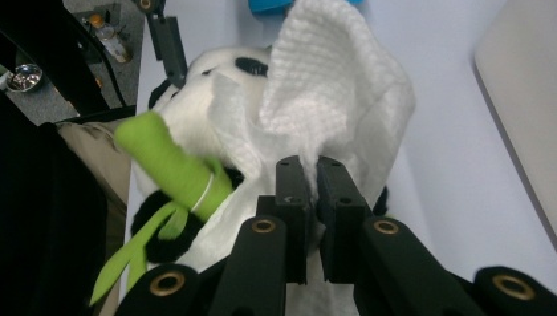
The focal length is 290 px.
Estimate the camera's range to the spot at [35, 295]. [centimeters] 26.7 centimeters
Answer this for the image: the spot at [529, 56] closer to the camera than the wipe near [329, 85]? no
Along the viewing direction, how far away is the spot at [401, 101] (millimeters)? 106 millimeters
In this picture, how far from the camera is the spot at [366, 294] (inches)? 2.7 inches
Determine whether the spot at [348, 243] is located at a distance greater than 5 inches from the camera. no
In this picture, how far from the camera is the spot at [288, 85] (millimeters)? 136 millimeters
